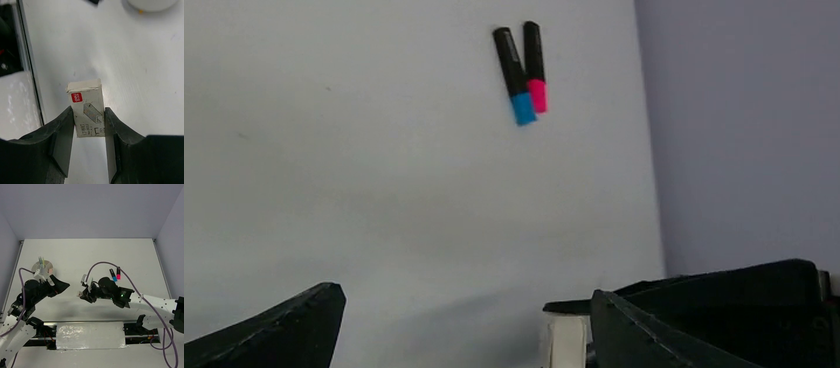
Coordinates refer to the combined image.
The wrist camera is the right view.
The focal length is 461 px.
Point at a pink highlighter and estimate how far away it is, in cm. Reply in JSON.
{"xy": [535, 68], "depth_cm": 52.5}
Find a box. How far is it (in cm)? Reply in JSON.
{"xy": [566, 348], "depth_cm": 21.2}
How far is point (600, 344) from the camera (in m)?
0.136
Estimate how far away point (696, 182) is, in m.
0.779
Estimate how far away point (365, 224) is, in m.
0.360
